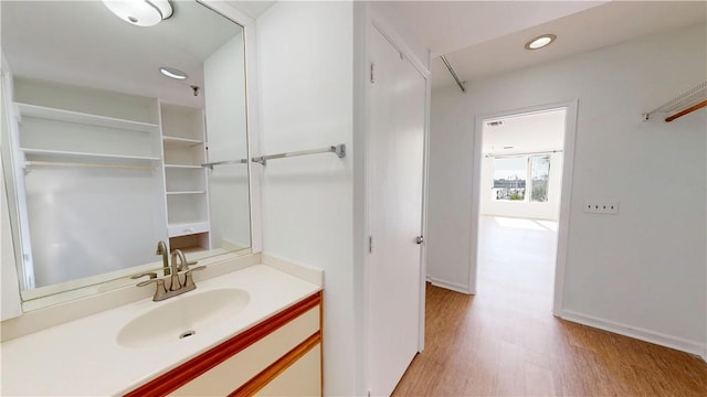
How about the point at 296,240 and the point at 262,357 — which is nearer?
the point at 262,357

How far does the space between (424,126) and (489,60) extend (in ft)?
3.71

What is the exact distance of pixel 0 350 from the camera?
28.5 inches

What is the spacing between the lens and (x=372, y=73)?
1063 mm

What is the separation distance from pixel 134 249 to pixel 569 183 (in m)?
3.26

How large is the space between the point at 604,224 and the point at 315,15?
2.79m

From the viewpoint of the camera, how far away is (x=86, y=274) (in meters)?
0.98

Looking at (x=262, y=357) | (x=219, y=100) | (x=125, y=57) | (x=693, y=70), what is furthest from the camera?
(x=693, y=70)

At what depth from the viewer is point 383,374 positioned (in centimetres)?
134

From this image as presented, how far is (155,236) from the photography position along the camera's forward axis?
3.85ft

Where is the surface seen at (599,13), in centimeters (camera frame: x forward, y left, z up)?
(153, -163, 123)

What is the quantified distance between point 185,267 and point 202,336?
0.47 meters

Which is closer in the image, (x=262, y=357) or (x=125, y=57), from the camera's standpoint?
(x=262, y=357)

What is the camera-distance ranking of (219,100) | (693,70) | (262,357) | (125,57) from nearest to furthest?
(262,357) → (125,57) → (219,100) → (693,70)

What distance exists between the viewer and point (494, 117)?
2.46 m

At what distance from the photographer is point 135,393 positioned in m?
0.61

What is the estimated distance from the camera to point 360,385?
1.12 metres

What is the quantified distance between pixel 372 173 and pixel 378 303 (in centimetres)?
70

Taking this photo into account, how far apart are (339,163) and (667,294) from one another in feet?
9.23

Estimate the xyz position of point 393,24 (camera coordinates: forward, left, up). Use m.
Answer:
(1.25, -0.22, 0.95)

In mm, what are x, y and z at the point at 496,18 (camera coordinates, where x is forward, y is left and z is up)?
(1348, -837, 1057)

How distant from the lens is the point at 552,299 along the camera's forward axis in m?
2.41

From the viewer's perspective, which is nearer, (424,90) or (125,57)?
(125,57)
